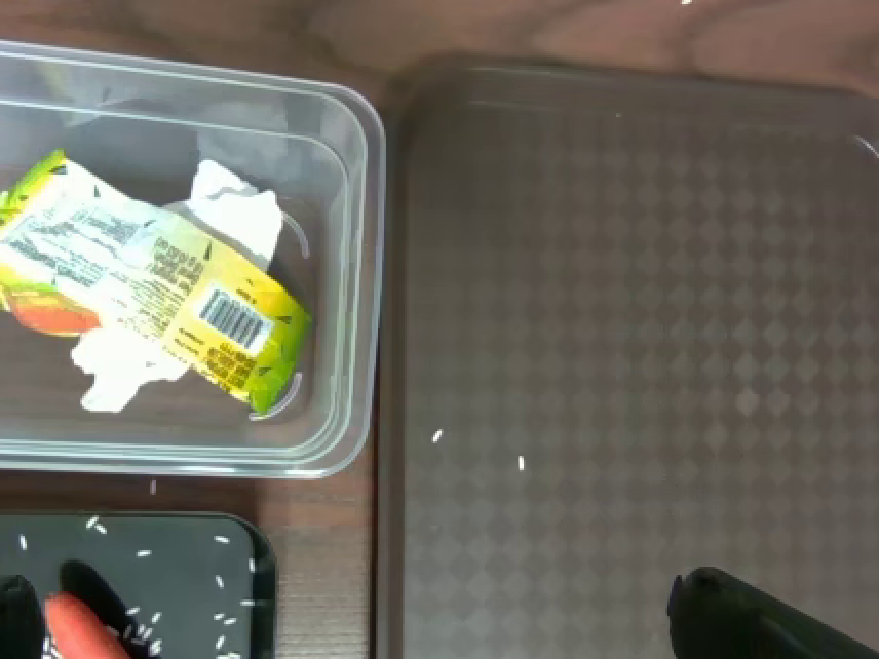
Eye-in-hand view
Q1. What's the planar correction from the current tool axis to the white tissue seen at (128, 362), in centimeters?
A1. left by 10.0 cm / down by 5.2 cm

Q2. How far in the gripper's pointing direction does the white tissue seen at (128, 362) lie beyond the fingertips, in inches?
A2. 7.5 in

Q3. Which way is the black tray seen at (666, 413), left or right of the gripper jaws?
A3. right

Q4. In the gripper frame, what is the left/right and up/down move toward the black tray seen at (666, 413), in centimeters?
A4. right by 15.7 cm / down by 9.6 cm

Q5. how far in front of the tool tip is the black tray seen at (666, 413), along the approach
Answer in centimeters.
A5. 22.4 cm

